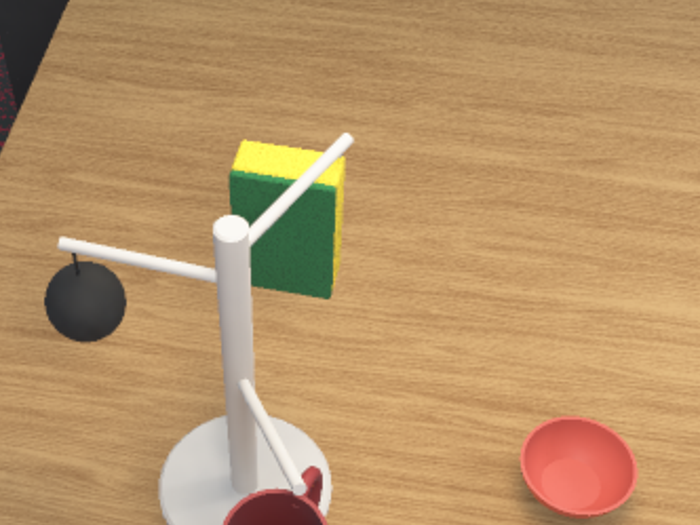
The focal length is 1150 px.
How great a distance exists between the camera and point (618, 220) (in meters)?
1.184

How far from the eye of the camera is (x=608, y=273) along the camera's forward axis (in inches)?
44.75

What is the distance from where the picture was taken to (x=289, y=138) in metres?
1.245

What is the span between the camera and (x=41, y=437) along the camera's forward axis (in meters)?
0.982

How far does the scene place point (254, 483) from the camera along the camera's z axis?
3.056ft
